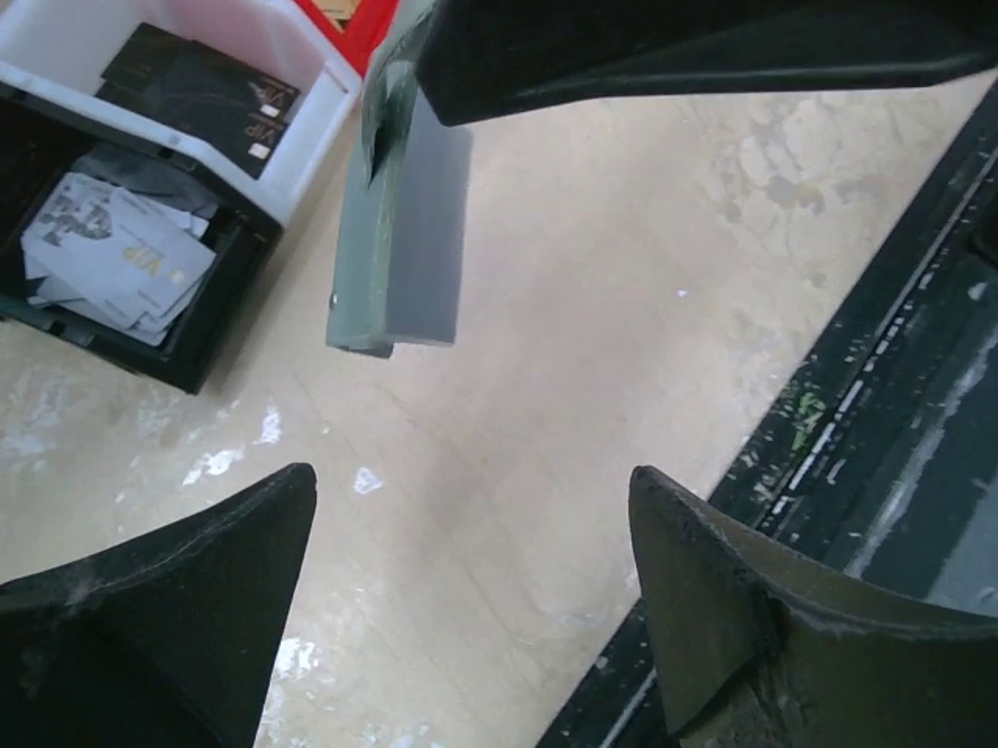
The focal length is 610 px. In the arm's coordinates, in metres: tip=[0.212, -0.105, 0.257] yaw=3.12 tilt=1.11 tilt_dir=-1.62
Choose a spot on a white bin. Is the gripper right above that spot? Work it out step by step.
White bin: pixel (56, 42)
Going straight down, the gripper lands at: (469, 525)
Error right in the image ~ -0.261 m
Error up in the image ~ 0.289 m
Image right, in the arm's axes = (cos(yaw), sin(yaw)) = (cos(3.12), sin(3.12)) = (-1.000, 0.022)
Image up, in the arm's axes = (-sin(yaw), cos(yaw)) = (-0.022, -1.000)
Move = error right * image right + error up * image up = -0.261 * (-1.000, 0.022) + 0.289 * (-0.022, -1.000) = (0.255, -0.295) m
Target = tip + move = (0.212, -0.105) + (0.255, -0.295) = (0.467, -0.400) m
Length of the move = sqrt(0.255**2 + (-0.295)**2) = 0.390 m
Lined up (within 0.02 m)? 0.390 >= 0.02, so no
